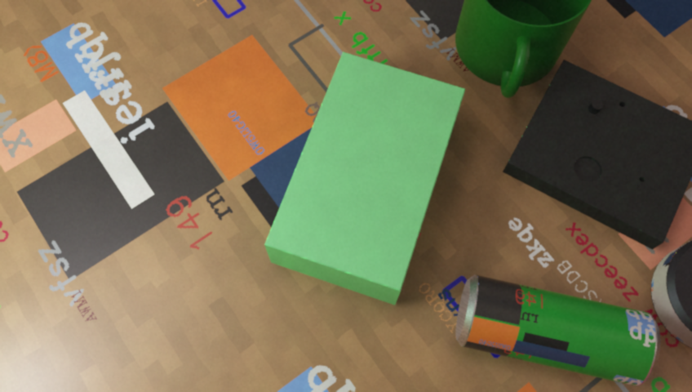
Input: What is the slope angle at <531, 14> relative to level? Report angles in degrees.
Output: 0 degrees
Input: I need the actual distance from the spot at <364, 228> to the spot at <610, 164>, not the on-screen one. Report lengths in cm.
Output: 21 centimetres
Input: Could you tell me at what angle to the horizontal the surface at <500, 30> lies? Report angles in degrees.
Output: 90 degrees
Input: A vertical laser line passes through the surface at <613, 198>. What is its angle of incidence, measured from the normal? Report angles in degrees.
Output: 0 degrees
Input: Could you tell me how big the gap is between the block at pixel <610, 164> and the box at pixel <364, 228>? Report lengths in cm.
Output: 5 centimetres
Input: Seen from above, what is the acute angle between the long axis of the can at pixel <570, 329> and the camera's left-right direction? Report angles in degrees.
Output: 13 degrees
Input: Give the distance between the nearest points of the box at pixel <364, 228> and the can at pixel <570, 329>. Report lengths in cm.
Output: 5 centimetres
